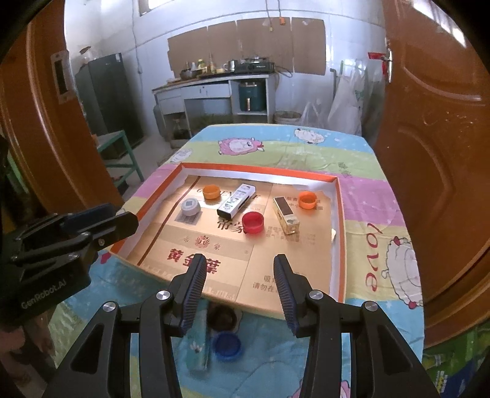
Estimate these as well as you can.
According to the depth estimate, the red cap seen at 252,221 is 263 mm from the camera.
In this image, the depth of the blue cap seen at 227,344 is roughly 155 mm.
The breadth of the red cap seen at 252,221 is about 31 mm.
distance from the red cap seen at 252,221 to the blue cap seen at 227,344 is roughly 164 mm
